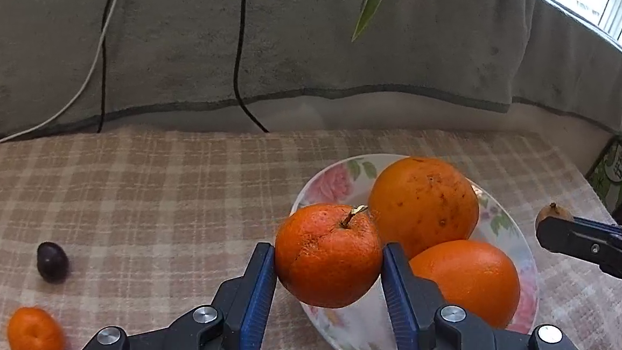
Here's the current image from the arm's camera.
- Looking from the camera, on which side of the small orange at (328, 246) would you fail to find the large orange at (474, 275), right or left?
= left
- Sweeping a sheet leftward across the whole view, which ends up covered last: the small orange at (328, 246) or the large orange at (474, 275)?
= the small orange
